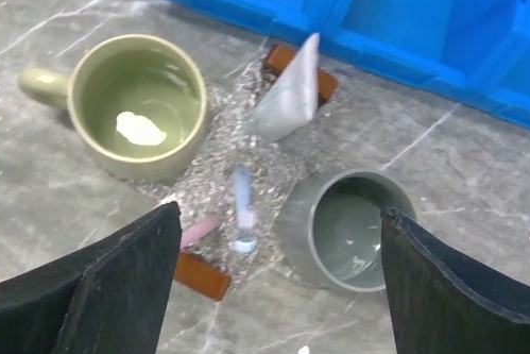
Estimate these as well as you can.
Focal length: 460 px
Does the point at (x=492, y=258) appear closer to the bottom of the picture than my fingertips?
yes
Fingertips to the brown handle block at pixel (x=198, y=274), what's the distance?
192 mm
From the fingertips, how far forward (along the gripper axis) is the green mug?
212 mm
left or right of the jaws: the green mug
left
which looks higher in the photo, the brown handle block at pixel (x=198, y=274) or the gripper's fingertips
the gripper's fingertips
